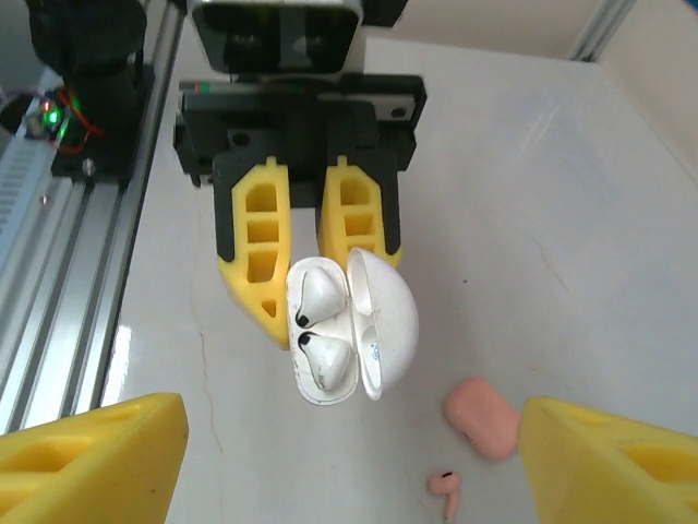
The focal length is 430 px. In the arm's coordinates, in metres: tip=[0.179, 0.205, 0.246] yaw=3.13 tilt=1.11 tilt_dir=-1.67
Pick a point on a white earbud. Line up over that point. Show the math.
White earbud: at (328, 354)
Going straight down, the gripper lands at: (284, 521)
Error right in the image ≈ -0.002 m
Error up in the image ≈ 0.026 m
Image right, in the arm's axes = (cos(yaw), sin(yaw)) = (cos(3.13), sin(3.13)) = (-1.000, 0.012)
Image up, in the arm's axes = (-sin(yaw), cos(yaw)) = (-0.012, -1.000)
Move = error right · image right + error up · image up = -0.002 · (-1.000, 0.012) + 0.026 · (-0.012, -1.000) = (0.002, -0.026) m
Goal = tip + move = (0.179, 0.205) + (0.002, -0.026) = (0.181, 0.179) m
Length of the move = √(0.002² + (-0.026)²) = 0.026 m
Lined up before moving (within 0.02 m)? 0.026 ≥ 0.02, so no
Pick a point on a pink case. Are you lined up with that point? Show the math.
Pink case: at (478, 412)
Going straight down, the gripper lands at: (284, 521)
Error right in the image ≈ 0.137 m
Error up in the image ≈ 0.074 m
Image right, in the arm's axes = (cos(yaw), sin(yaw)) = (cos(3.13), sin(3.13)) = (-1.000, 0.012)
Image up, in the arm's axes = (-sin(yaw), cos(yaw)) = (-0.012, -1.000)
Move = error right · image right + error up · image up = 0.137 · (-1.000, 0.012) + 0.074 · (-0.012, -1.000) = (-0.138, -0.072) m
Goal = tip + move = (0.179, 0.205) + (-0.138, -0.072) = (0.041, 0.133) m
Length of the move = √((-0.138)² + (-0.072)²) = 0.156 m
Lined up (within 0.02 m)? 0.156 ≥ 0.02, so no
